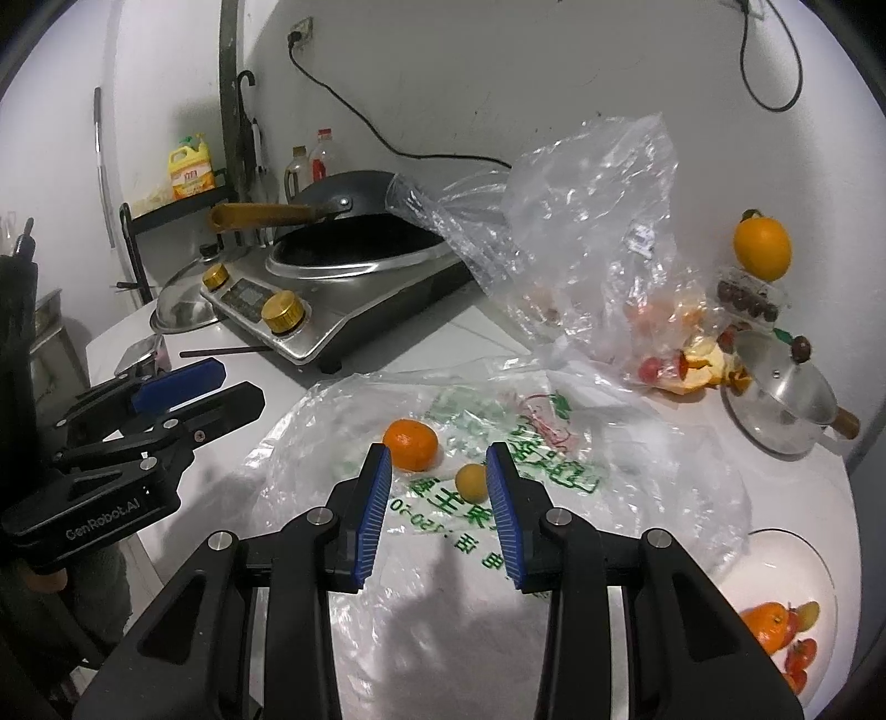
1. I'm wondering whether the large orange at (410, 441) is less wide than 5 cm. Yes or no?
Yes.
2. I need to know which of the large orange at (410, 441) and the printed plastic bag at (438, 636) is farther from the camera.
The large orange.
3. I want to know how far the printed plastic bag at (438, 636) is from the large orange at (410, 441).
136 mm.
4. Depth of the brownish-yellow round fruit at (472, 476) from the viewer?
225 mm.
